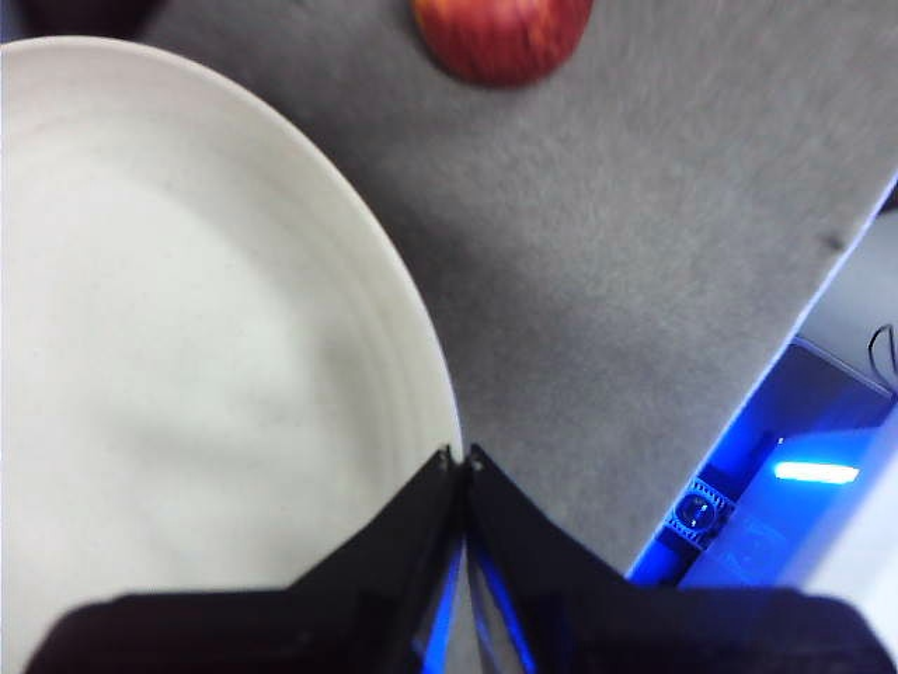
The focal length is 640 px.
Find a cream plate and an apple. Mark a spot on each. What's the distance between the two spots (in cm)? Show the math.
Cream plate: pixel (184, 323), depth ≈ 16.2 cm
Apple: pixel (503, 31), depth ≈ 22.7 cm
Offset across the image ≈ 13.5 cm
Depth offset = 22.7 - 16.2 = 6.5 cm
Distance = sqrt(offset across the image^2 + depth offset^2) = sqrt(13.5^2 + 6.5^2) = 15.0 cm
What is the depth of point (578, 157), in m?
0.26
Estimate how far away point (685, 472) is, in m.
0.24
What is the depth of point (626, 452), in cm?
24.3
